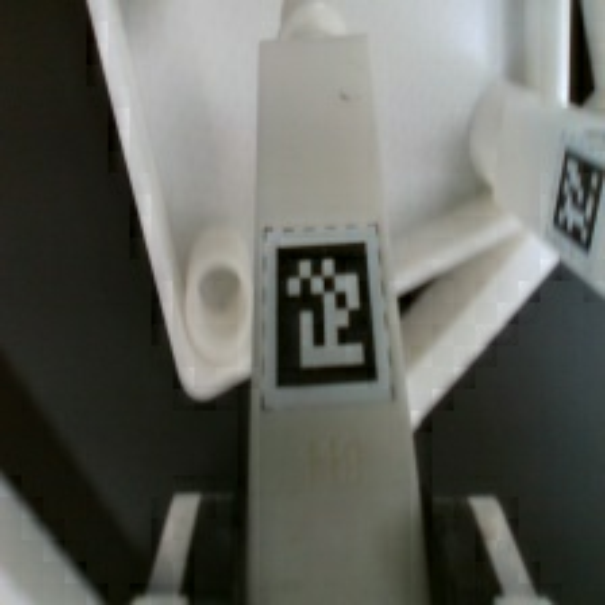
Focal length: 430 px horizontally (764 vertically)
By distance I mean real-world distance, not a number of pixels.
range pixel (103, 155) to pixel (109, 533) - 132 millimeters
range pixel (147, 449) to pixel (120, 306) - 54 millimeters
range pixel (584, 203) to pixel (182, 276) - 186 millimeters
